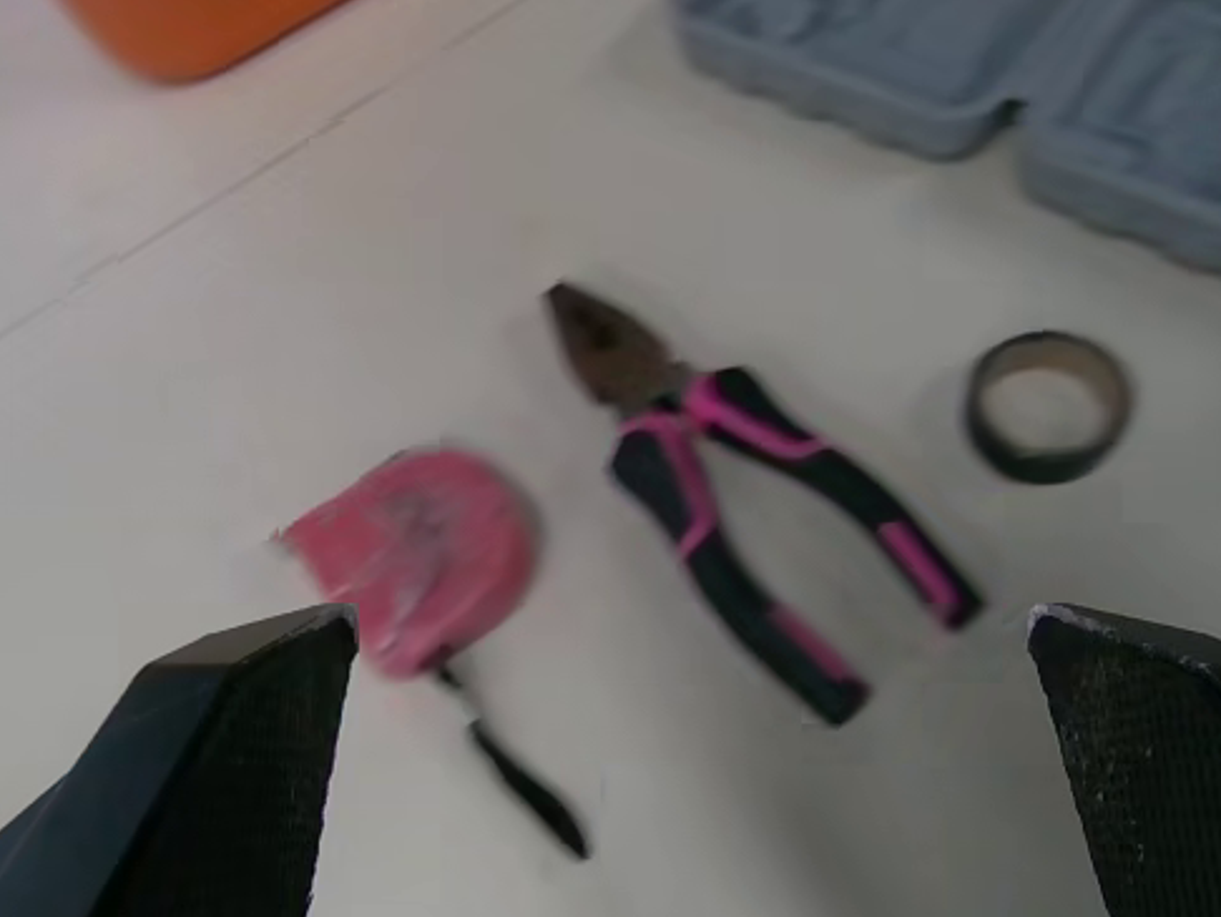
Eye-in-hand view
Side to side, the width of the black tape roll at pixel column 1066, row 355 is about 1.6 inches.
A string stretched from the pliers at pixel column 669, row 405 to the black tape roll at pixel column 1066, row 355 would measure 4.4 inches.
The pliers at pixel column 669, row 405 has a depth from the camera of 10.9 inches.
